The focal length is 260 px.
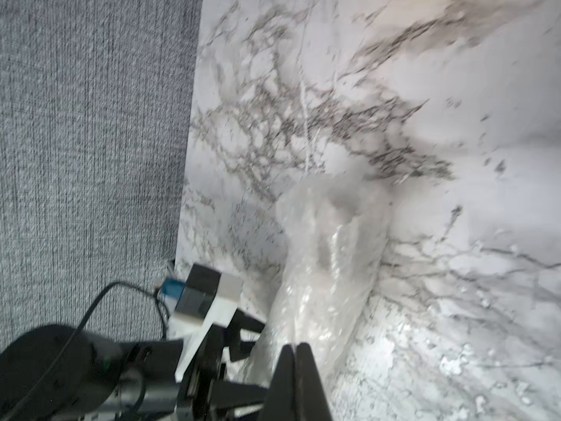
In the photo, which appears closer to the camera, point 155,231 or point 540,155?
point 540,155

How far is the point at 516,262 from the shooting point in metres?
0.146

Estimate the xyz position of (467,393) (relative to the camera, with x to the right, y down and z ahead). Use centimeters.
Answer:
(12.5, 11.4, 16.6)

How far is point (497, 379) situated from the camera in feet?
0.501

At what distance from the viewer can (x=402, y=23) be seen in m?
0.204

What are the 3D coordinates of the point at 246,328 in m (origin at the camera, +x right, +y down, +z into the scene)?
(-0.036, 0.119, 0.285)

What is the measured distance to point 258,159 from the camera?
14.69 inches

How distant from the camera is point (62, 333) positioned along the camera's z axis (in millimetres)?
211

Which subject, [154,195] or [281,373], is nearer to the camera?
[281,373]

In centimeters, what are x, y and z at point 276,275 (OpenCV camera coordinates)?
(-0.5, 7.8, 33.7)

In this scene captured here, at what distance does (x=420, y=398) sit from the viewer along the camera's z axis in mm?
190

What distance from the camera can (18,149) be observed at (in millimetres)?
506

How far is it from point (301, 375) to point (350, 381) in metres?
0.206

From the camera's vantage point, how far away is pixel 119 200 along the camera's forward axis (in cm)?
61.5

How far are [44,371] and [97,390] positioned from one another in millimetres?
36

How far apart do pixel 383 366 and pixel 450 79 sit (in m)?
0.214

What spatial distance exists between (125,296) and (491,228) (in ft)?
2.575

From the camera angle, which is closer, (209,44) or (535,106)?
(535,106)

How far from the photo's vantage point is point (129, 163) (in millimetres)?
601

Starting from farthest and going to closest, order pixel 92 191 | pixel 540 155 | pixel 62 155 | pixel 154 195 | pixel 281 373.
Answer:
pixel 154 195
pixel 92 191
pixel 62 155
pixel 540 155
pixel 281 373

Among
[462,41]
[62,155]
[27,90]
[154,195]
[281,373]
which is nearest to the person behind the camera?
[281,373]

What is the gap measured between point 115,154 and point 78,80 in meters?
0.135

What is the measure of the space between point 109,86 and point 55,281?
0.410 metres
